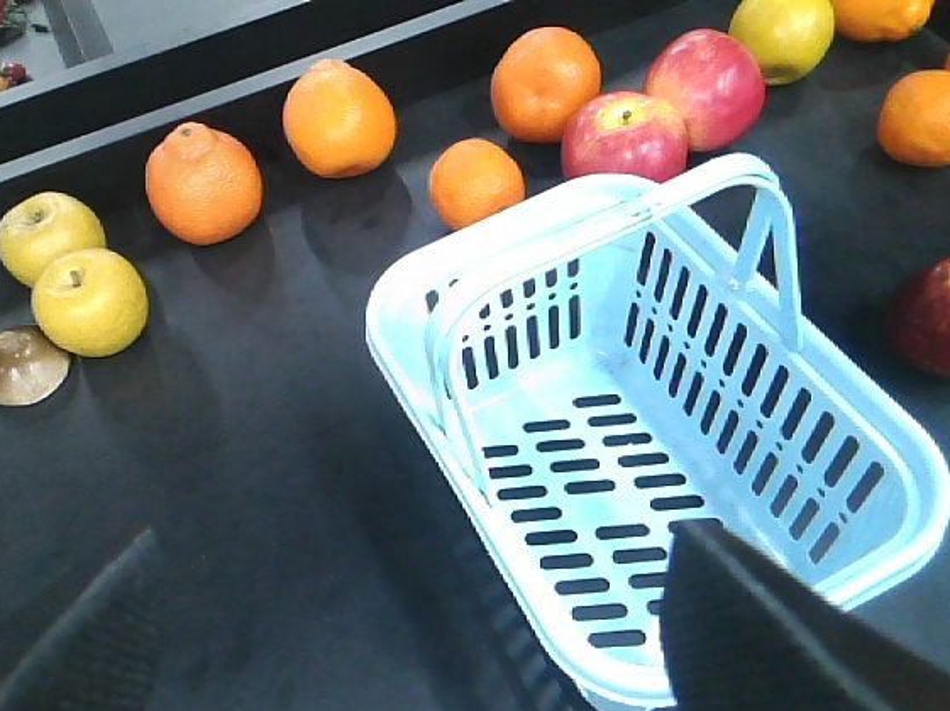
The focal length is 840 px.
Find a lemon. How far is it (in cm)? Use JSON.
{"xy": [786, 34], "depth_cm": 69.0}
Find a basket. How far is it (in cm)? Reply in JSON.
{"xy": [607, 373], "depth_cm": 59.5}
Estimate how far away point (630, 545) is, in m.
0.520
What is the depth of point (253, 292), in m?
0.689
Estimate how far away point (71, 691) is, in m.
0.092
